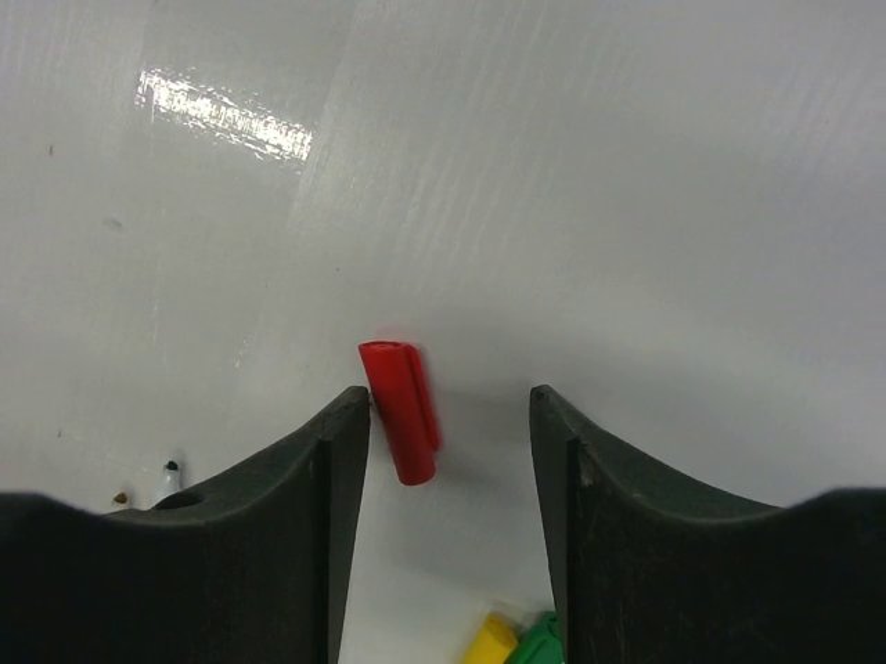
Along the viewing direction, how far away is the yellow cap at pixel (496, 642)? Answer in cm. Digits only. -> 16
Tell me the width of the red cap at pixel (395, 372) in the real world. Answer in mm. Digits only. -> 14
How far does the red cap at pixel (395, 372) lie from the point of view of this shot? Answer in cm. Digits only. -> 14
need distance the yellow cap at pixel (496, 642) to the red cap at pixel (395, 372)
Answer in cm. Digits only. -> 9
